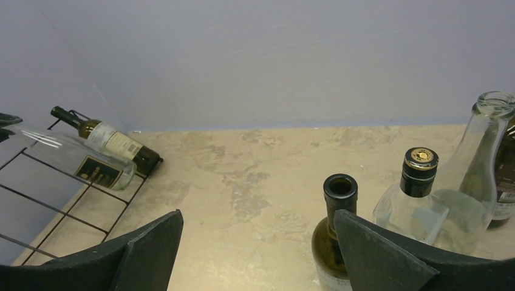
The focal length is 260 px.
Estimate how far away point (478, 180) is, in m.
0.300
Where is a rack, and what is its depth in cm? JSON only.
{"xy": [34, 248], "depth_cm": 65.7}
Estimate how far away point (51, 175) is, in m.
0.775
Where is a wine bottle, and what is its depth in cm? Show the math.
Position in the image: (101, 134)
Edges: (53, 109), (154, 165)
Size in the image = sqrt((154 - 53)**2 + (165 - 109)**2) = 115 px
Actual size ~ 29.7 cm
Depth = focal length * actual size / size in the image = 260 * 29.7 / 115 = 67.1 cm
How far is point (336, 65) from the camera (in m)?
0.622
